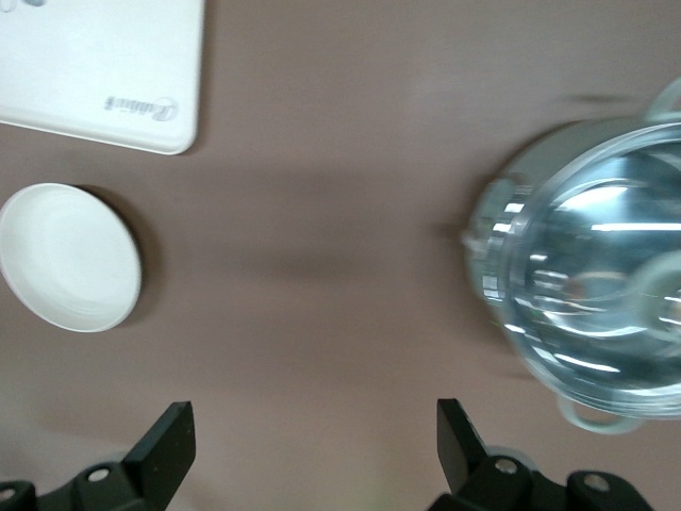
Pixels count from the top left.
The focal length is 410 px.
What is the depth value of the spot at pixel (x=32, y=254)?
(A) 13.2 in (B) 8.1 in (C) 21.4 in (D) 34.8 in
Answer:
C
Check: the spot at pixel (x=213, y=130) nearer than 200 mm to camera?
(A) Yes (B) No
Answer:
B
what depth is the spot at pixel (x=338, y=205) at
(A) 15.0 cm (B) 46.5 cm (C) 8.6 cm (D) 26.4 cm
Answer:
B
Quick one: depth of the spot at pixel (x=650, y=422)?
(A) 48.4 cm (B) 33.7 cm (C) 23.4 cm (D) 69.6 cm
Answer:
A
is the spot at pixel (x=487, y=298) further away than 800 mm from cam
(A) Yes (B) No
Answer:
B
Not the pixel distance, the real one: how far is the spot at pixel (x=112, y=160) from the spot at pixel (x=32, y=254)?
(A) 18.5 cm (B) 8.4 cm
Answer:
A
